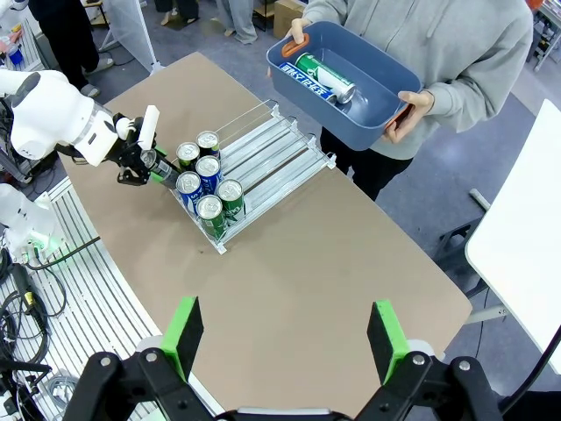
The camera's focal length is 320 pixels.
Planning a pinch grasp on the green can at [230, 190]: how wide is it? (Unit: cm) The green can at [230, 190] is approximately 4 centimetres in width.
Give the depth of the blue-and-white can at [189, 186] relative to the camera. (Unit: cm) The estimated depth of the blue-and-white can at [189, 186] from the camera is 62 centimetres.
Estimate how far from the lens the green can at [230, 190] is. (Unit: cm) The green can at [230, 190] lies at roughly 62 centimetres from the camera.
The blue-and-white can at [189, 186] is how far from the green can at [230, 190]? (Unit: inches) Measured point to point, the green can at [230, 190] and the blue-and-white can at [189, 186] are 3 inches apart.
